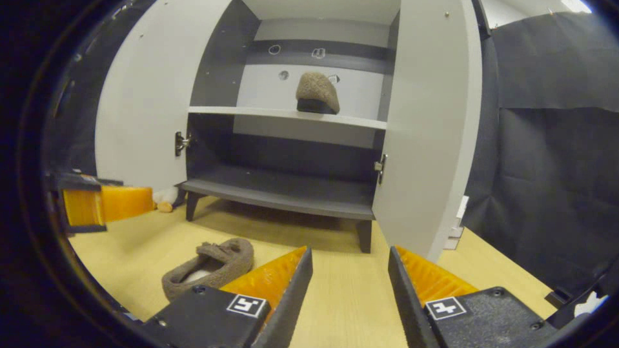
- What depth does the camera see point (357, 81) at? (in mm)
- 590 mm
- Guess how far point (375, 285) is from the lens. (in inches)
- 12.0 in
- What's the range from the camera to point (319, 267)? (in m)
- 0.362 m
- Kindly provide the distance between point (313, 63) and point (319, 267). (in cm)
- 66.4 cm
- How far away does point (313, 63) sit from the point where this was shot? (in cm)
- 60.1 cm
